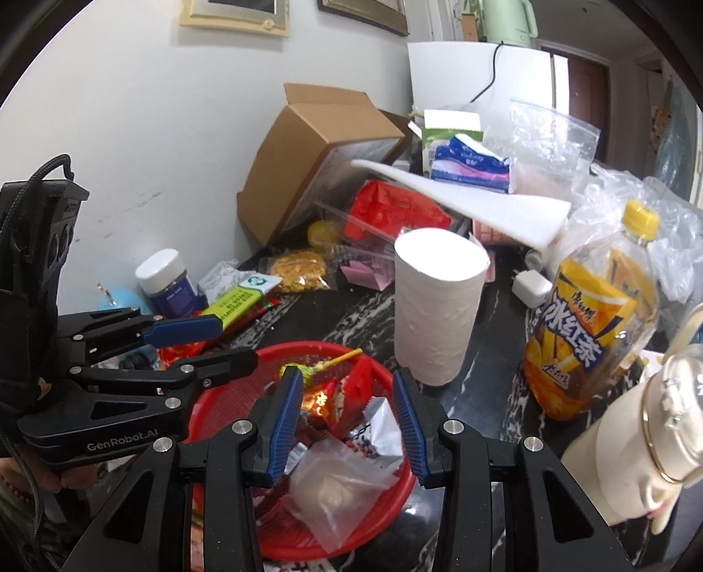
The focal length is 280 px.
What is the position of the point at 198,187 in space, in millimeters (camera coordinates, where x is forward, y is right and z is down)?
(375, -246, -163)

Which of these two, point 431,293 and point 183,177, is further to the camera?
point 183,177

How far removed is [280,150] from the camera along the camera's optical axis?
0.326 m

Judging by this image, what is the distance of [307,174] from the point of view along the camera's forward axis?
1.088ft

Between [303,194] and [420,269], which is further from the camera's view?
[303,194]

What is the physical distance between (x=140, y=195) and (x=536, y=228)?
0.507m

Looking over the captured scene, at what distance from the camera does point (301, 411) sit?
20.8 centimetres

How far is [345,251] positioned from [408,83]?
898mm

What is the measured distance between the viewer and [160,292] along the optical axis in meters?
0.306

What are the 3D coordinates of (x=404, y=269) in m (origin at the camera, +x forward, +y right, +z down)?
(0.198, 0.039, -0.012)

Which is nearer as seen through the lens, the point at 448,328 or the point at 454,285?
the point at 454,285

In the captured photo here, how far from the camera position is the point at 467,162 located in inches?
15.60

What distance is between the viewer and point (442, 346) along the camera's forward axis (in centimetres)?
21.4

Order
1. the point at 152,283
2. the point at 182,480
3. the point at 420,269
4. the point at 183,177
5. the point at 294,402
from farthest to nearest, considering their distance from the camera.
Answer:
the point at 183,177 → the point at 152,283 → the point at 420,269 → the point at 294,402 → the point at 182,480

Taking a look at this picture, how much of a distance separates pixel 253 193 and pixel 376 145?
0.679 feet

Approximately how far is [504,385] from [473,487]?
229 millimetres

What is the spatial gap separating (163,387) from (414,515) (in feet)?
0.644

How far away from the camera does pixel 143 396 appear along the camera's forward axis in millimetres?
80

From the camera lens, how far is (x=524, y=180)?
0.399 metres

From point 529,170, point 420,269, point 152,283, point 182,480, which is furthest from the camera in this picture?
point 529,170

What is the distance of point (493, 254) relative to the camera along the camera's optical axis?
402mm

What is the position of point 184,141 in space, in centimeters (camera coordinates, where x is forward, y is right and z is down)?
(32.5, -25.5, -22.8)

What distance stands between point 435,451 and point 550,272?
376 millimetres
